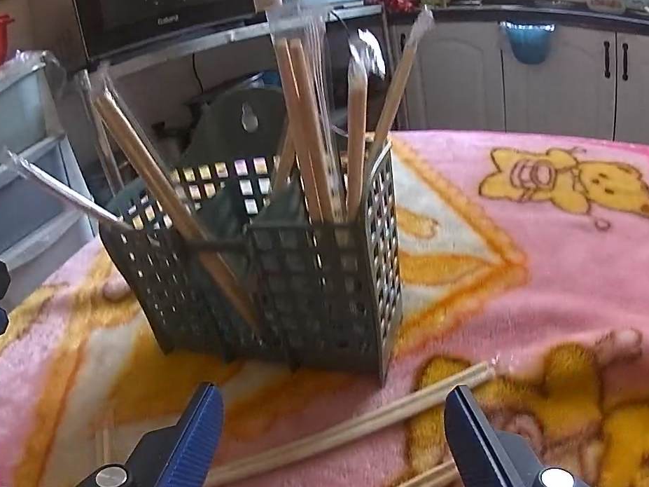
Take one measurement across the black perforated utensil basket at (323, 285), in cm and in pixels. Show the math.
Physical size ≈ 14.1 cm
Edges: (249, 358), (253, 141)
Size in pixels = √((253 − 249)² + (358 − 141)²) = 217 px
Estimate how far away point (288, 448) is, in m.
0.22
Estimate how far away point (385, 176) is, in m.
0.23
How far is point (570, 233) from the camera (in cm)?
33.3
